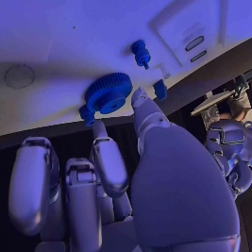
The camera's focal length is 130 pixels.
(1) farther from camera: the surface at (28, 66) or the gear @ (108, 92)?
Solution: My answer is the gear @ (108, 92).
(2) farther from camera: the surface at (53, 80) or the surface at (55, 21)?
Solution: My answer is the surface at (53, 80).
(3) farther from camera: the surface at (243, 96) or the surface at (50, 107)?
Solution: My answer is the surface at (243, 96).
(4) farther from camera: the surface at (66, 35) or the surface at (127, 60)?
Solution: My answer is the surface at (127, 60).
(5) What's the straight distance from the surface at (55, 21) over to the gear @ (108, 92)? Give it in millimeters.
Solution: roughly 86 millimetres
